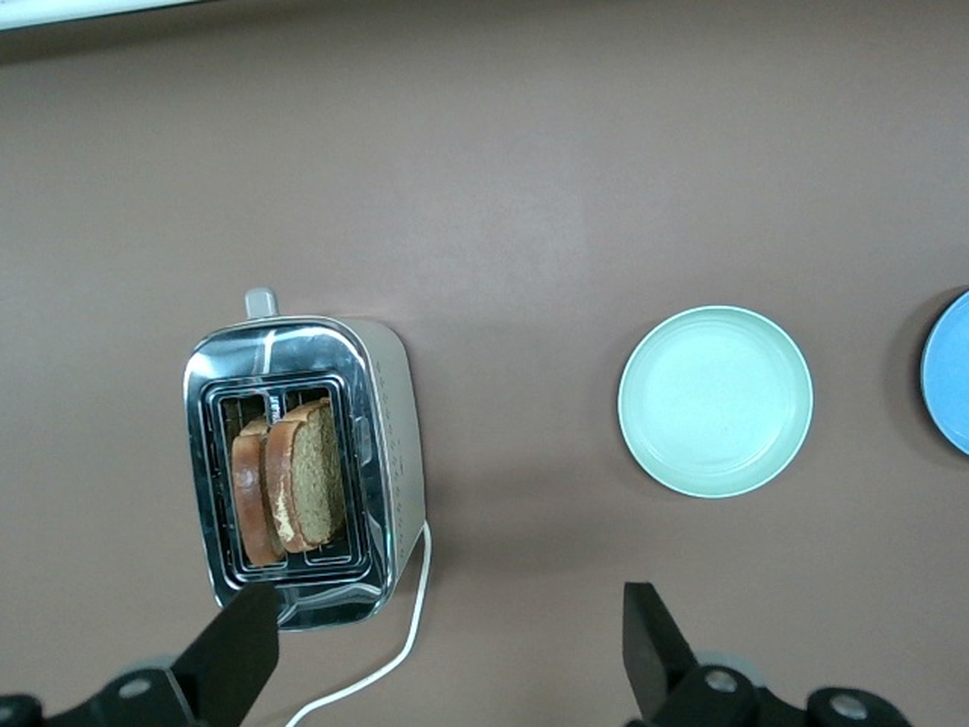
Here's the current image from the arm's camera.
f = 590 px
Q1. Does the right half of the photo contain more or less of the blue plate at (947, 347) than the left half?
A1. more

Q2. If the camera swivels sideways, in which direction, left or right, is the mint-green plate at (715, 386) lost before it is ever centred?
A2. left

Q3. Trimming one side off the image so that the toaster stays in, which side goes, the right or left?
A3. right

